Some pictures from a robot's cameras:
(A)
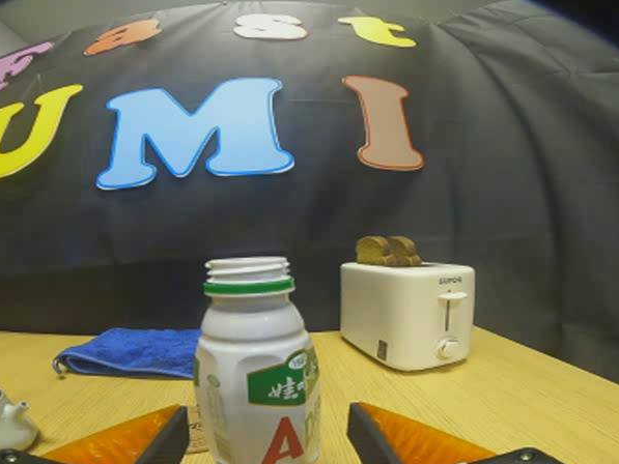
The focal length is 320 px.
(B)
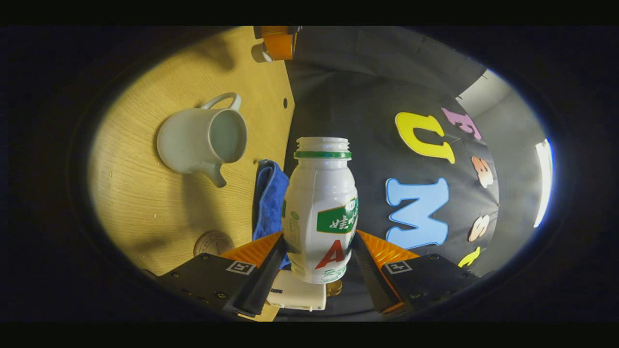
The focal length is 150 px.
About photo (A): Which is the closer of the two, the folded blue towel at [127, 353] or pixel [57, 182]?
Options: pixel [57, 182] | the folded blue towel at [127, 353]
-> the folded blue towel at [127, 353]
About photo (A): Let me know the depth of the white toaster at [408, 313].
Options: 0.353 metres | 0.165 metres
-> 0.353 metres
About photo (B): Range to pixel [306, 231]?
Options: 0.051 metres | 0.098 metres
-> 0.098 metres
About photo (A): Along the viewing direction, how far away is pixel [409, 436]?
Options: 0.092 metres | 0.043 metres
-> 0.092 metres
